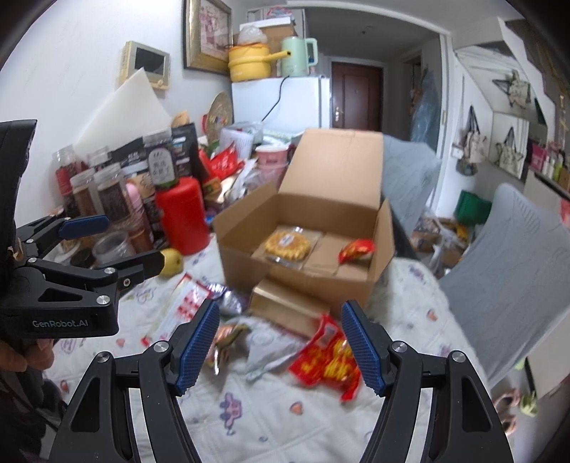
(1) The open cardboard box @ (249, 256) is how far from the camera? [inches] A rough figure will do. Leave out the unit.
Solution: 12
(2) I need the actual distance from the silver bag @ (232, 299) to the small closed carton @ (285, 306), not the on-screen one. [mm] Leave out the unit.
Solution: 85
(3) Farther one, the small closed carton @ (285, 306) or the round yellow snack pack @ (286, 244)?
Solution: round yellow snack pack
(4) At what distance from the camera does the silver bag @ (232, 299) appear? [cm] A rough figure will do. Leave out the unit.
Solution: 30
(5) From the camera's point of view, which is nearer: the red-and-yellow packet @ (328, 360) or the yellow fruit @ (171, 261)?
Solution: red-and-yellow packet
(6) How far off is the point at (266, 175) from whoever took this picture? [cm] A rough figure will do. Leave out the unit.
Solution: 53
